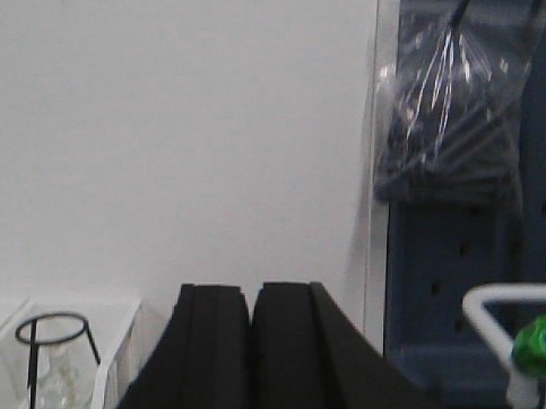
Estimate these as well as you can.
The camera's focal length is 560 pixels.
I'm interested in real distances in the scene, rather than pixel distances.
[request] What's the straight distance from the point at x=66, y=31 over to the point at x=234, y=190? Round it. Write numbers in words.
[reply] twelve inches
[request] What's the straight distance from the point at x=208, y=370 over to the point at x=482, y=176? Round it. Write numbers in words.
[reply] twenty-five inches
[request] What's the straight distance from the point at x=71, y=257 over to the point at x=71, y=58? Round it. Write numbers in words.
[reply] eleven inches
